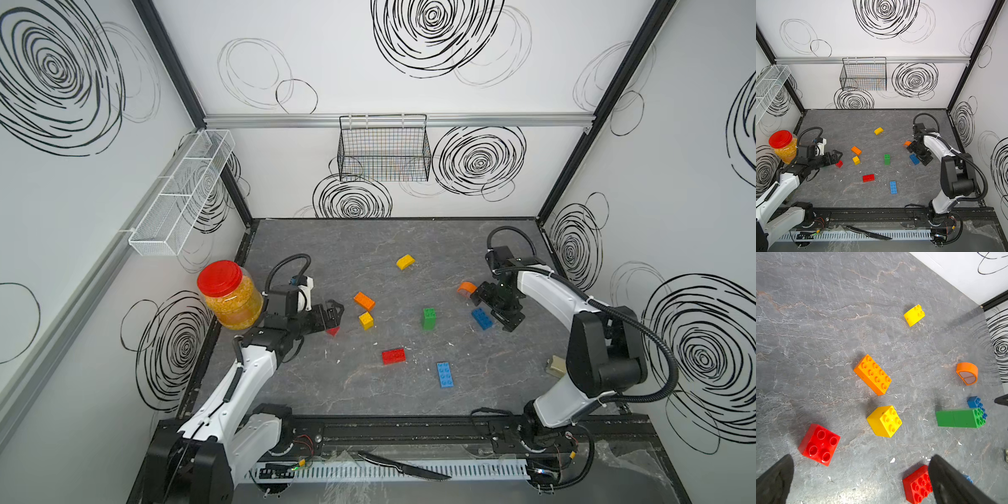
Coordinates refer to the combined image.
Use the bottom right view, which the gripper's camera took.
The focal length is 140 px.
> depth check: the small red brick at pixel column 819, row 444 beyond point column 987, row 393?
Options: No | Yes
No
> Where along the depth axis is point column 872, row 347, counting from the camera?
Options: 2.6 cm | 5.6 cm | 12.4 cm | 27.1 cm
27.1 cm
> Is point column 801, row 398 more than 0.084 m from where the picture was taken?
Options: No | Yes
Yes
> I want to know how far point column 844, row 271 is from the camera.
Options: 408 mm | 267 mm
267 mm
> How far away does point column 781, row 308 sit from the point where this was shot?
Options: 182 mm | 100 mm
182 mm
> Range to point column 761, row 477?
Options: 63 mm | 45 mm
63 mm
